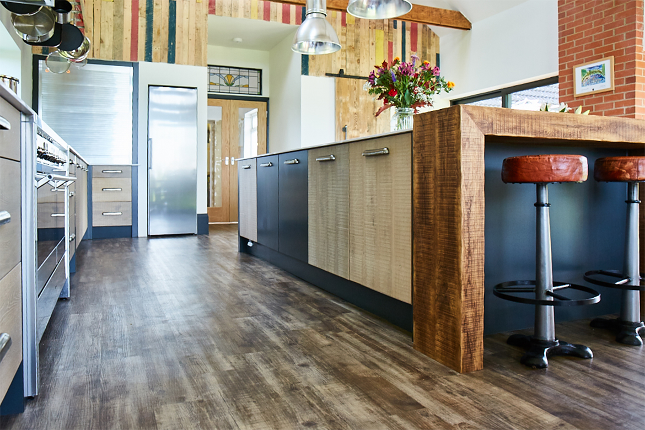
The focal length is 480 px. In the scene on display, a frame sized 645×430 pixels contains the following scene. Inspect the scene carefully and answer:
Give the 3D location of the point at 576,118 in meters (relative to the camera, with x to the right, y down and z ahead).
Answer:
(0.96, -0.37, 1.84)

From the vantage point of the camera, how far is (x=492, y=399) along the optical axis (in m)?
1.37

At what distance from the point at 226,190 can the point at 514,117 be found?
6.76 m

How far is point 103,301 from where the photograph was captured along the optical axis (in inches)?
101

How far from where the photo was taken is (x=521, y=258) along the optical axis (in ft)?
6.73

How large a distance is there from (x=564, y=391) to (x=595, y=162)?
3.56 feet

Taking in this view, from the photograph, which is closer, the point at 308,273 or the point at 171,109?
the point at 308,273

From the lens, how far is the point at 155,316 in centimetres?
227

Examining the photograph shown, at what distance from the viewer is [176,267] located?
3.64 m

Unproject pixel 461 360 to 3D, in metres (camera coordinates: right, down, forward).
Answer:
(0.45, 0.47, 1.58)

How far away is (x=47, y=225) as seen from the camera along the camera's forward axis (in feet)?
5.88

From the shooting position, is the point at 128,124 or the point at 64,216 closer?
the point at 64,216

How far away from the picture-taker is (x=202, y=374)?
1.56 m

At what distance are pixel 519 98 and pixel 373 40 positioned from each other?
7.61 ft

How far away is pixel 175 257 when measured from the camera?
4148 mm

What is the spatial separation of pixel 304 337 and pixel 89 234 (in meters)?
4.47

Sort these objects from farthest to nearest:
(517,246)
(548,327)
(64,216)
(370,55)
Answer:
(370,55) > (64,216) > (517,246) > (548,327)

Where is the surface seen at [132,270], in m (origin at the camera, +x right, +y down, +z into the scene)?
(-1.38, 0.40, 3.51)

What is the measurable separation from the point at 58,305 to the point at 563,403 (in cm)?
230

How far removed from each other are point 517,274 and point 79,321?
193 cm

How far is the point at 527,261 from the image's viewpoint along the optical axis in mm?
2070

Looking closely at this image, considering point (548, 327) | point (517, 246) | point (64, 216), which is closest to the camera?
point (548, 327)

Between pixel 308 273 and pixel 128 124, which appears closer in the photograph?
pixel 308 273
